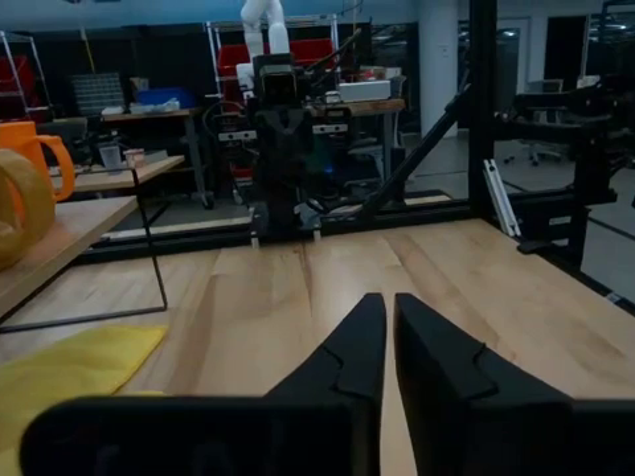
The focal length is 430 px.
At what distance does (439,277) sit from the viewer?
1.871 feet

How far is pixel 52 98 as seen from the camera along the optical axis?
15.255 ft

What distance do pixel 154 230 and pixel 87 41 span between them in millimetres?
4649

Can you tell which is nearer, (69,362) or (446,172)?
(69,362)

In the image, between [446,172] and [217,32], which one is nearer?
[446,172]

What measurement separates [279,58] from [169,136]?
392.8 cm

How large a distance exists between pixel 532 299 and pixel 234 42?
15.810 ft

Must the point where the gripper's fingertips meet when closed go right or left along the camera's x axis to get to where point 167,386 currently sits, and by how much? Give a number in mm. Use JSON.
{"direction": "left", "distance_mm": 160}

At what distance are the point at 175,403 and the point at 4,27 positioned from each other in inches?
229.11

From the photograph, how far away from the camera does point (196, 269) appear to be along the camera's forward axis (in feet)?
2.275

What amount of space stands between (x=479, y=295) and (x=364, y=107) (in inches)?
83.87

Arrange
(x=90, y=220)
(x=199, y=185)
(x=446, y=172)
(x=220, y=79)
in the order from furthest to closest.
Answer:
(x=220, y=79) → (x=199, y=185) → (x=446, y=172) → (x=90, y=220)

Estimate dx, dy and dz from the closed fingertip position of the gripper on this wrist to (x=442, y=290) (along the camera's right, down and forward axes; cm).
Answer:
(14.0, 4.7, 42.8)

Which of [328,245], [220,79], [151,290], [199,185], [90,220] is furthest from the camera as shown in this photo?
[220,79]

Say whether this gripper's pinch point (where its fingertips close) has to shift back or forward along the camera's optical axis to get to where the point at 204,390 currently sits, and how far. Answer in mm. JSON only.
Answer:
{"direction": "forward", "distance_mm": 293}

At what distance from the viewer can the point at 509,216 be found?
0.706m

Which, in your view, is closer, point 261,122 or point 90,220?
point 90,220

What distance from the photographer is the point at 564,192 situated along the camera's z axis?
2.633 ft

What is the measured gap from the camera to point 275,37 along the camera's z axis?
238.8cm

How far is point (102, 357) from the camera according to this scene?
1.492 feet

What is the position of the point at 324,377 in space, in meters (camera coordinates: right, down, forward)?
(0.001, 0.021, 0.064)

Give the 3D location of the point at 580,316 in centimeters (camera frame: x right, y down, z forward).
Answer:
(28.7, 8.6, 44.1)

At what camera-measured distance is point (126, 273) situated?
711mm

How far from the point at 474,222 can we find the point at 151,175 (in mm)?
1733

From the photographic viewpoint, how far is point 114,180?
81.28 inches

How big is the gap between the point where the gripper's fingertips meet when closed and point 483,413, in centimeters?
5.6

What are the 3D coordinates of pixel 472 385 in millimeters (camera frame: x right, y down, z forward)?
(22, 21, 60)
